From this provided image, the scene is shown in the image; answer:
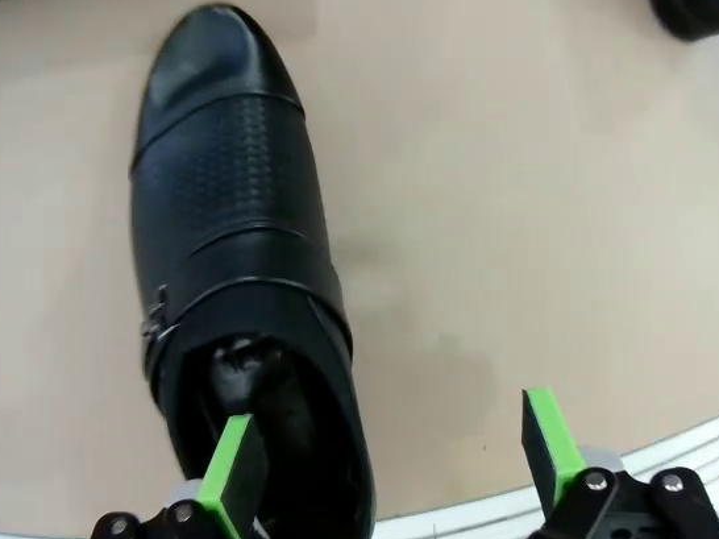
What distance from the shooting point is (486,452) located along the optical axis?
0.25 meters

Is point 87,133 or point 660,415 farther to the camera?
point 660,415

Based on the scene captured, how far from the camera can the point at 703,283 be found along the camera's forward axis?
277 millimetres

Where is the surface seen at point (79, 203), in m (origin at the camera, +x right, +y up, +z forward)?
(-0.149, 0.035, 0.223)

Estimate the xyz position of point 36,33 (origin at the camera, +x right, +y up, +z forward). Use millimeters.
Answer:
(-198, 143, 218)

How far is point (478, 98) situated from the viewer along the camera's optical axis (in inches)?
10.04

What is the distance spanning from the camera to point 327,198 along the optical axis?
24.2 cm

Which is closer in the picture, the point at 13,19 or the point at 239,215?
the point at 239,215

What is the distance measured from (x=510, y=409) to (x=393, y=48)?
0.21m

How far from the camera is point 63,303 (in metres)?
0.22

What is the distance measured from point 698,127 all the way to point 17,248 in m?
0.45

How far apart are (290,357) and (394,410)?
0.368ft

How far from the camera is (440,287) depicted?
0.817ft

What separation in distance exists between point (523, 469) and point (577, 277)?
0.12m

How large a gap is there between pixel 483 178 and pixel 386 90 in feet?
0.24

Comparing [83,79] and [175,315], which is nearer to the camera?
[175,315]

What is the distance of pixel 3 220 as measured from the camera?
21.5 cm

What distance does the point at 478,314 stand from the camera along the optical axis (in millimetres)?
252

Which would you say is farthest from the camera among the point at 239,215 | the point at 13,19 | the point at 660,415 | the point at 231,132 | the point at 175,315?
the point at 660,415

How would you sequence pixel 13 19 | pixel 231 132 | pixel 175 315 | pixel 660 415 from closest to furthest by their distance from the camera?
pixel 175 315, pixel 231 132, pixel 13 19, pixel 660 415

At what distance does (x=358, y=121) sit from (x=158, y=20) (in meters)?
0.13

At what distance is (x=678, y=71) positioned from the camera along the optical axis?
0.918 ft

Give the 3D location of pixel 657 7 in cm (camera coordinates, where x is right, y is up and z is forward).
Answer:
(22.4, 20.3, 27.5)
